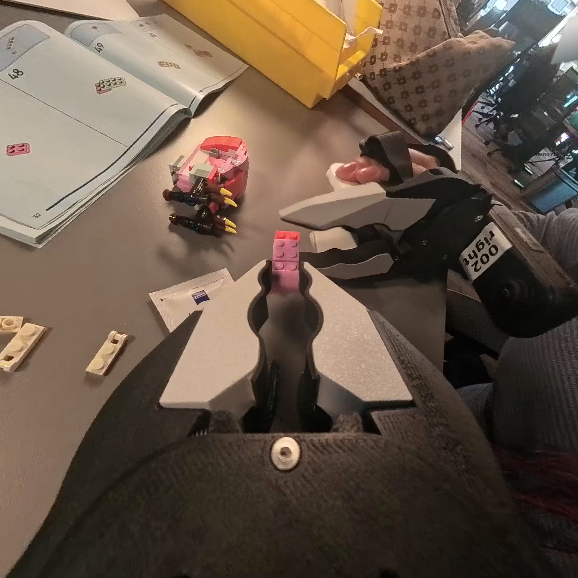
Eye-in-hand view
[INFO] far object the point at (505, 129) vs the point at (190, 98): point at (505, 129)
[INFO] distance between the point at (104, 337) and the point at (3, 424) (cm): 4.8
[INFO] greater camera distance (the point at (532, 527), the point at (104, 337)): point at (532, 527)
[INFO] the point at (66, 211) vs the point at (3, 424) closest: point at (3, 424)
[INFO] line length the point at (505, 129) to the point at (532, 527) (cm): 530.3
[INFO] d(the point at (66, 211), the point at (190, 98)) (cm): 18.2
[INFO] lens-to-point at (423, 195) distance (cm): 15.3
